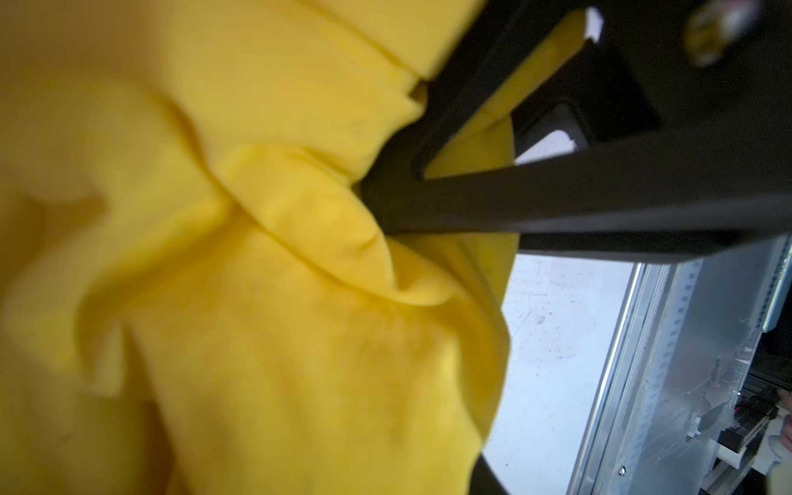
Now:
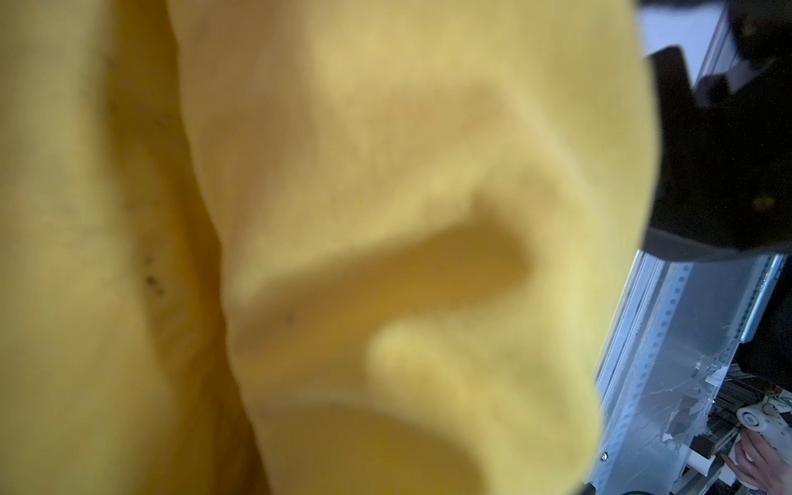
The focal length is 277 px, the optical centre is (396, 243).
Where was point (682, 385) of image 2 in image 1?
[701, 385]
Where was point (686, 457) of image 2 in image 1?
[715, 450]
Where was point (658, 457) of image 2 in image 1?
[684, 456]
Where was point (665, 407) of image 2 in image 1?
[684, 410]
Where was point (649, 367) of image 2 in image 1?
[662, 376]
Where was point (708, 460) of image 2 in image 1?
[738, 454]
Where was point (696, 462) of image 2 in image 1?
[726, 455]
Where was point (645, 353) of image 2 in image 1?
[656, 364]
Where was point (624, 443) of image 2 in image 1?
[643, 453]
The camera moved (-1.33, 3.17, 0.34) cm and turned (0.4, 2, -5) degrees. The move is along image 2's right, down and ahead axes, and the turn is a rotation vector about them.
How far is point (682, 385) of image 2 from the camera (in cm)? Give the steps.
In image 1: (701, 385)
Lens distortion: small, but non-square pixels can throw off triangulation
Depth: about 37.2 cm
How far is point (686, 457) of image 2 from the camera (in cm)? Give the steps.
In image 1: (715, 450)
Lens distortion: small, but non-square pixels can throw off triangulation
Depth: about 51.5 cm
